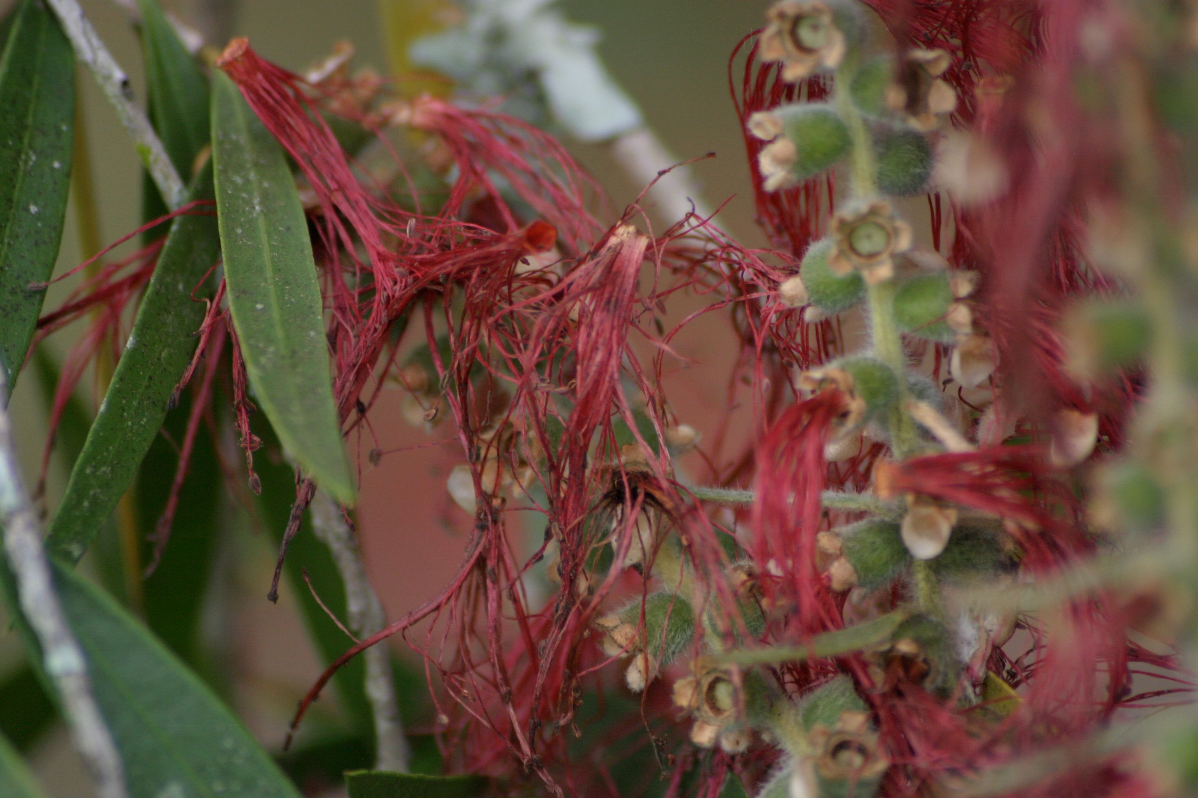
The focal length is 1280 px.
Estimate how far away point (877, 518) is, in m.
0.114
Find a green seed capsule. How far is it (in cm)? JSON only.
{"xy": [814, 138], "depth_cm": 10.9}
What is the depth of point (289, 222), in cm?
13.1
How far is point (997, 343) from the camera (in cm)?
11.5
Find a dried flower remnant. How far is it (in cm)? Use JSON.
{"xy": [867, 240], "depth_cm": 10.8}
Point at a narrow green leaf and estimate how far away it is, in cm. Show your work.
Location: (273, 288)
Edge pixels: (219, 73), (338, 500)
Apparent size = √((338 - 219)² + (500 - 73)²) = 443 px
Physical size ≈ 4.2 cm
Depth = focal length · physical size / apparent size = 1280 · 4.2 / 443 = 12.1 cm
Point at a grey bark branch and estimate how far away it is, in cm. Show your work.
Location: (365, 627)
Edge pixels: (322, 491), (401, 770)
Apparent size = √((401 - 322)² + (770 - 491)²) = 290 px
Physical size ≈ 3.3 cm
Depth = focal length · physical size / apparent size = 1280 · 3.3 / 290 = 14.6 cm
